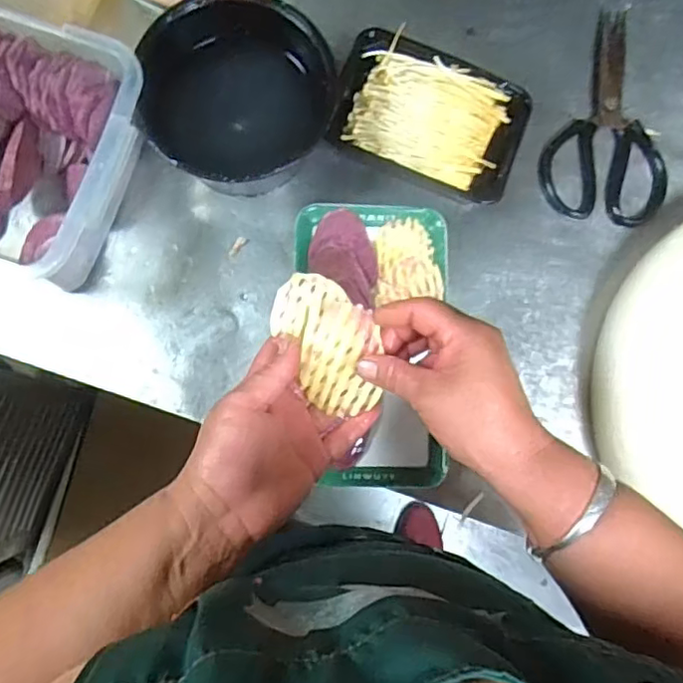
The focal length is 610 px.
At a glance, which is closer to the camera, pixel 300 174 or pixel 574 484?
pixel 574 484

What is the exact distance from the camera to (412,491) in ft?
1.76

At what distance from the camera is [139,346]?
848 mm

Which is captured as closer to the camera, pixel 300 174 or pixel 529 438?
pixel 529 438

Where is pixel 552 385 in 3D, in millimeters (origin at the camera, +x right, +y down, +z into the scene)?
(198, 42, 579)

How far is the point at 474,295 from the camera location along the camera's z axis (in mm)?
592

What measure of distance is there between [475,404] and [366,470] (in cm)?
20.5

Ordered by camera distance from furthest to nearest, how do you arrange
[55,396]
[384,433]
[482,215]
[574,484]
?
[55,396]
[482,215]
[384,433]
[574,484]

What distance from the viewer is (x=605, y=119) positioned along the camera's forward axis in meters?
0.61

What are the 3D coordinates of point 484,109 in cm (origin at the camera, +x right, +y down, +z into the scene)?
(13.3, -21.7, 57.4)

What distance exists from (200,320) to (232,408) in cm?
22.1

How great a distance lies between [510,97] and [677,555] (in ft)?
1.39

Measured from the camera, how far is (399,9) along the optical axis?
632 millimetres

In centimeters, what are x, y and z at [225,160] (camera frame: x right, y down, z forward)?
(-11.0, -17.2, 58.4)

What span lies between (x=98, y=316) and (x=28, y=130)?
1.013 ft

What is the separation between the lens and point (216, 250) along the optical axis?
0.58 meters

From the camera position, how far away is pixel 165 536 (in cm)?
33.9

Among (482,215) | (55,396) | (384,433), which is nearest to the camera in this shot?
(384,433)

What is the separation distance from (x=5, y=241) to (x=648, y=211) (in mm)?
619

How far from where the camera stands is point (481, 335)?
0.36m

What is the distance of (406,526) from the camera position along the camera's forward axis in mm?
1273

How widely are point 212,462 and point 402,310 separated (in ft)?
0.48

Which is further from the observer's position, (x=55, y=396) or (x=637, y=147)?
(x=55, y=396)
